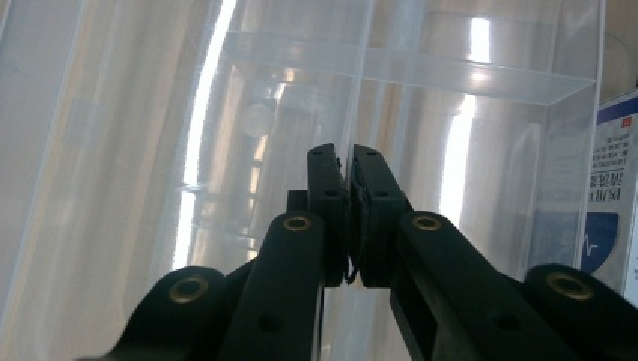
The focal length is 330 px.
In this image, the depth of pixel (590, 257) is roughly 17.7cm.
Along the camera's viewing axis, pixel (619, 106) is 18.0cm out.
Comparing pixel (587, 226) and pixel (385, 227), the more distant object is pixel (587, 226).
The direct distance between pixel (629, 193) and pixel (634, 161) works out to 1.7cm.
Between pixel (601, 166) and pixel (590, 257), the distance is 5.2cm.
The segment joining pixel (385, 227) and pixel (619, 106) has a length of 18.5cm.
